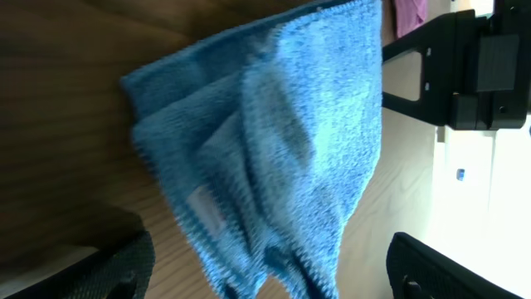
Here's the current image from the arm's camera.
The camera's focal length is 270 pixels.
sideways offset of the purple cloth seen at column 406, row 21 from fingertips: right by 207 millimetres
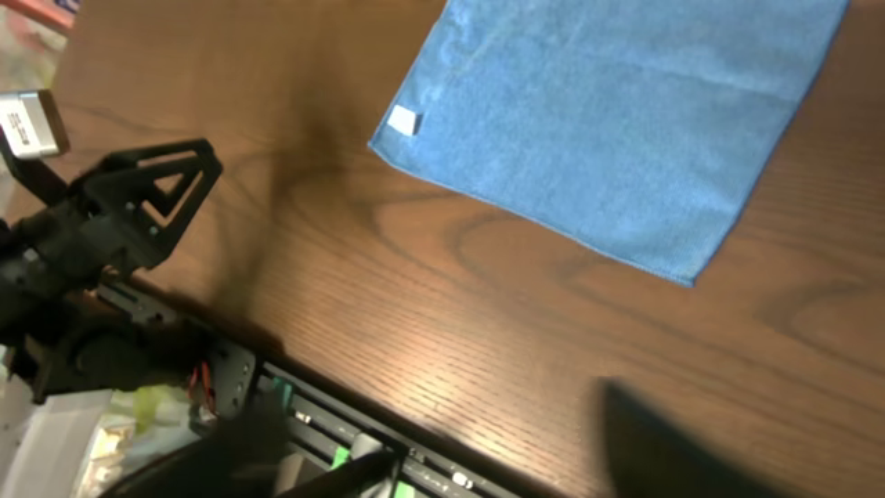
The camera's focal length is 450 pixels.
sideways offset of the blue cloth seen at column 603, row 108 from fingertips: right by 128 millimetres
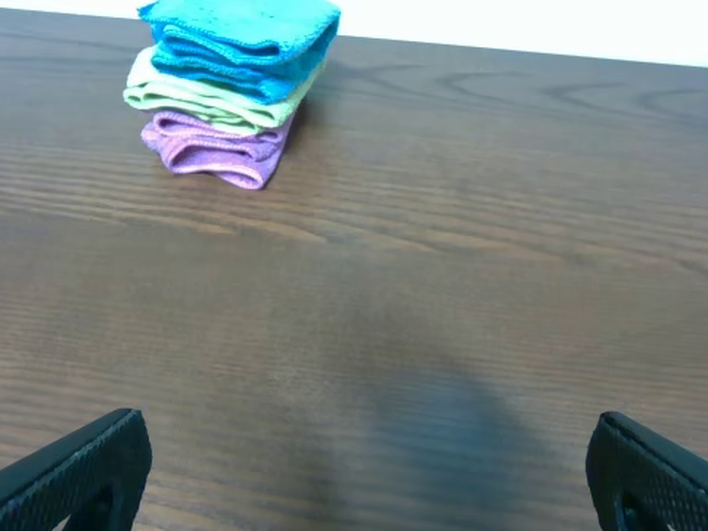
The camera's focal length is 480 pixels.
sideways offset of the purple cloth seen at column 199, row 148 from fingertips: left by 119 millimetres
